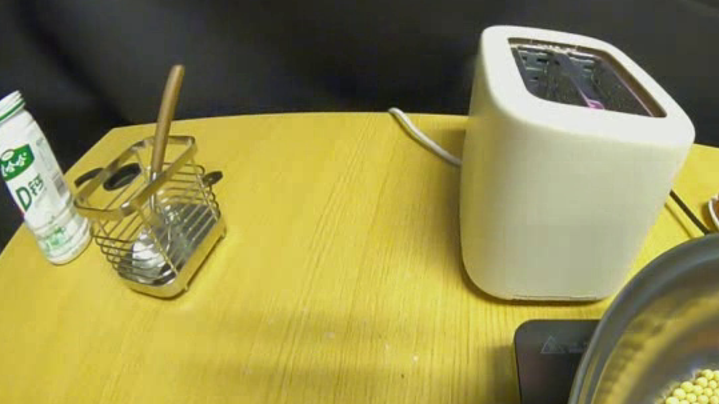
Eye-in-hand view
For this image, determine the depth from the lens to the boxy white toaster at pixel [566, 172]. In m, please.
0.196 m
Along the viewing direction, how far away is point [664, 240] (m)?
0.291 m
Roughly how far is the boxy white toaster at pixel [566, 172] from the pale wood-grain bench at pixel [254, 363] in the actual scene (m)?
0.229 m
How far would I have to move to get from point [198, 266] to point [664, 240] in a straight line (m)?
0.392 m
